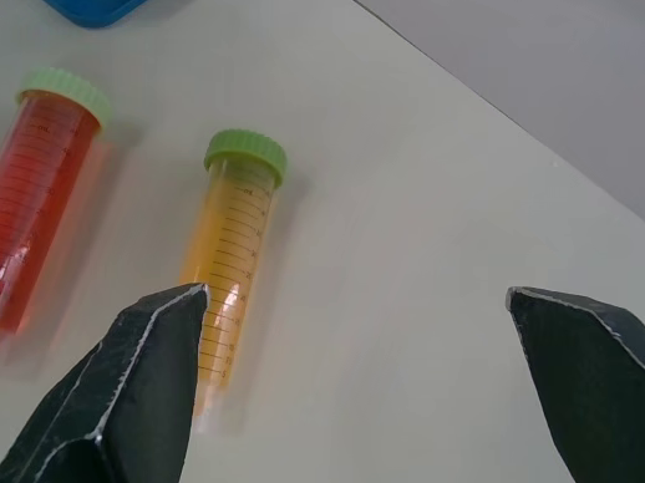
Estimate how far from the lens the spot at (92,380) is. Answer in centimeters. 6.3 cm
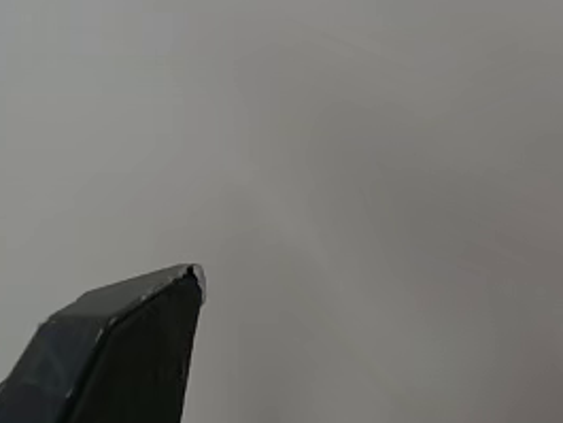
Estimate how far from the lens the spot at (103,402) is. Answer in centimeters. 7.3 cm
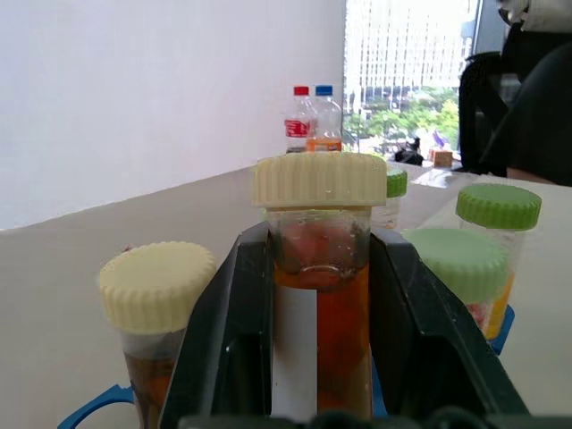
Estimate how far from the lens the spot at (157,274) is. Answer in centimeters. 10.5 cm
